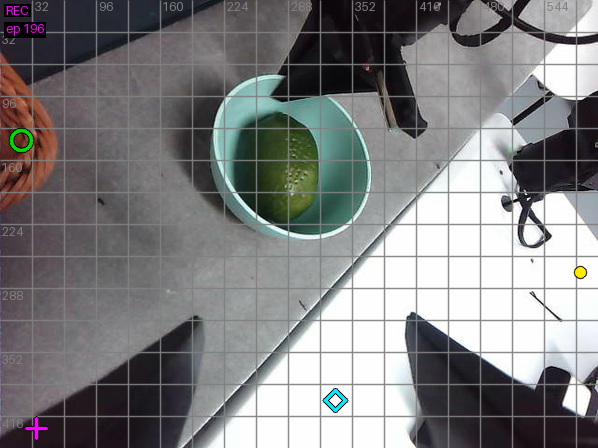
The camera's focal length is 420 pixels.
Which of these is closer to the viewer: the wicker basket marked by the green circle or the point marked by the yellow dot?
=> The wicker basket marked by the green circle.
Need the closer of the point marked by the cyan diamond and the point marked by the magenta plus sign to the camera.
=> The point marked by the magenta plus sign is nearer.
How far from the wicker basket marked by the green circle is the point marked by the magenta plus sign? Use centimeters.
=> Close to 18.4 centimeters.
